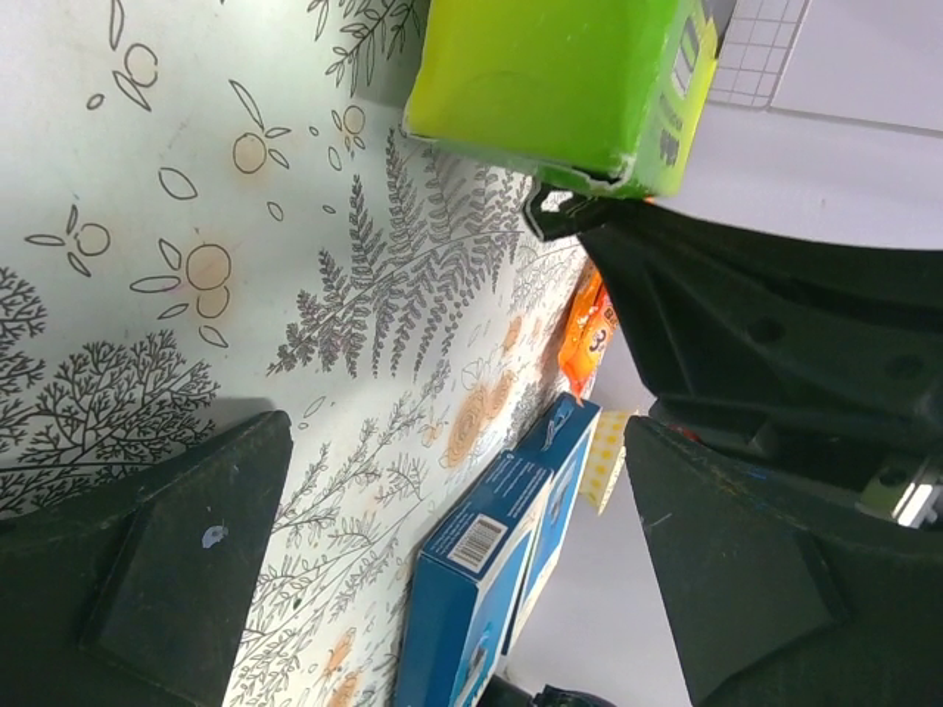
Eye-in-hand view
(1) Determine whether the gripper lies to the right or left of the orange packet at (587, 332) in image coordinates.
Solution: Left.
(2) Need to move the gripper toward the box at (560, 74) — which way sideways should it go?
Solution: Right.
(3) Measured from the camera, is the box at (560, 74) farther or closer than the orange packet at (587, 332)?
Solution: Closer.
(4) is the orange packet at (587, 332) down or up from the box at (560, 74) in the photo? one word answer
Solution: Down.
